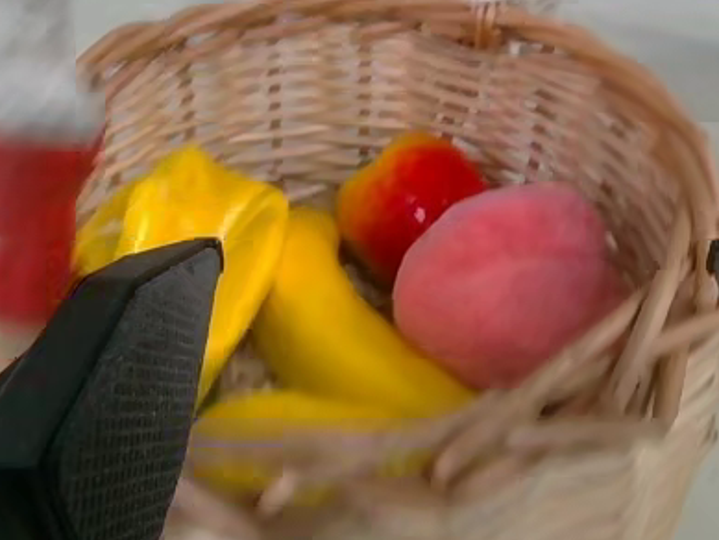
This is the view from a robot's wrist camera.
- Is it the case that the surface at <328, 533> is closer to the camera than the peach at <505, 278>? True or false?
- true
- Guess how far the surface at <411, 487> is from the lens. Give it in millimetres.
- approx. 114 millimetres
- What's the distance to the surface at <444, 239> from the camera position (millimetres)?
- approx. 206 millimetres
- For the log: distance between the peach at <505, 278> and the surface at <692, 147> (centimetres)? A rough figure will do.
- approx. 6 centimetres
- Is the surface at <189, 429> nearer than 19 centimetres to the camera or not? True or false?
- true
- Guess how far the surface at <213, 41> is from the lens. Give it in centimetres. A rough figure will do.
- approx. 25 centimetres
